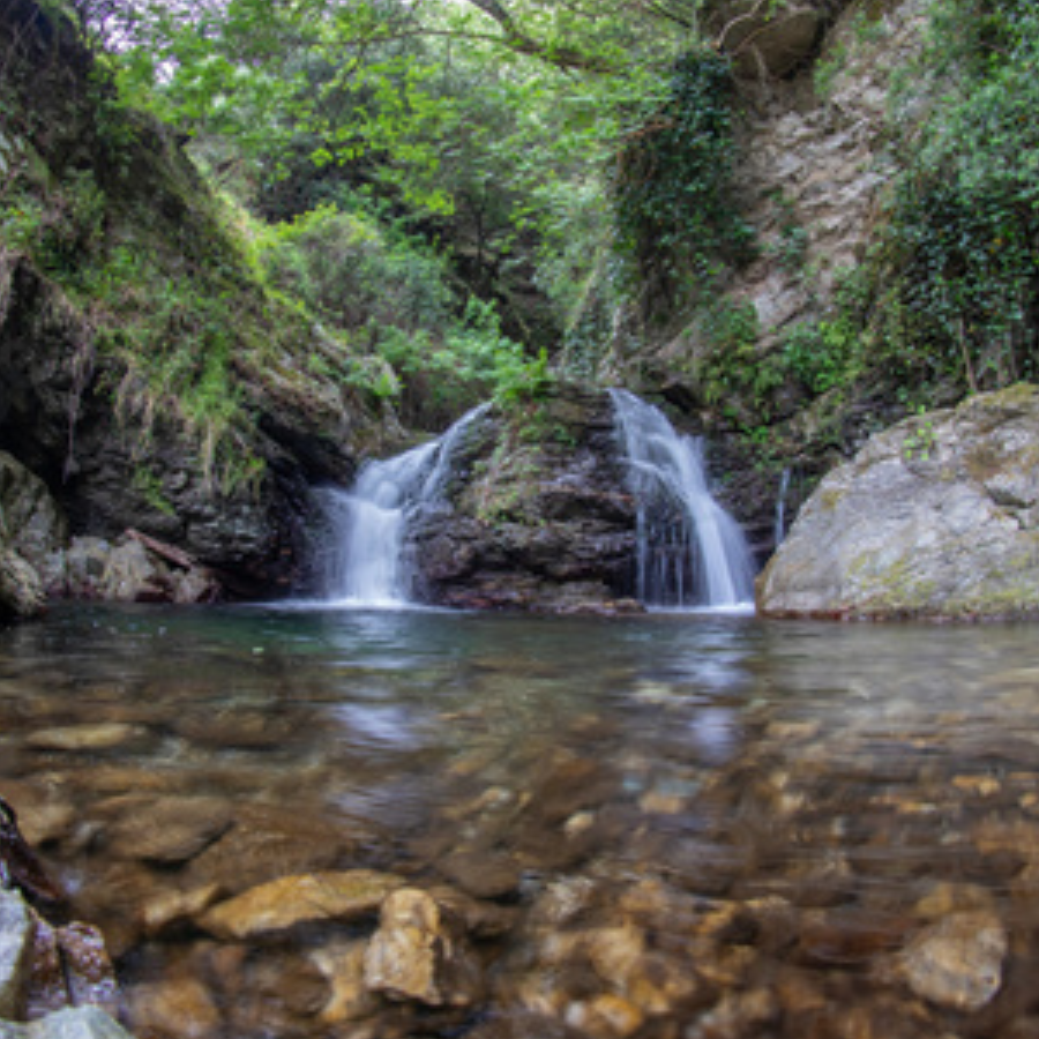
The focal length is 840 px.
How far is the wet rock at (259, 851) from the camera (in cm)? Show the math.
Edge pixels: (182, 871), (350, 828)
Physical size ≈ 37.6 cm
Size in pixels = √((350 - 182)² + (871 - 828)²) = 173 px
Depth = focal length × physical size / size in pixels = 840 × 37.6 / 173 = 182.6 cm
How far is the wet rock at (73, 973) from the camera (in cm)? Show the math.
Edge pixels: (42, 919), (42, 1014)
Physical size ≈ 15.5 cm
Size in pixels = 1014 - 919 = 95 px
Depth = focal length × physical size / size in pixels = 840 × 15.5 / 95 = 137.1 cm
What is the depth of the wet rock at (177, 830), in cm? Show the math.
Edge pixels: (105, 829), (229, 828)
Physical size ≈ 28.4 cm
Size in pixels = √((229 - 105)² + (829 - 828)²) = 124 px
Depth = focal length × physical size / size in pixels = 840 × 28.4 / 124 = 192.4 cm
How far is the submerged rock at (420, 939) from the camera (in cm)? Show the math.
Edge pixels: (422, 888), (422, 1005)
Physical size ≈ 19.8 cm
Size in pixels = 1005 - 888 = 117 px
Depth = focal length × physical size / size in pixels = 840 × 19.8 / 117 = 142.2 cm
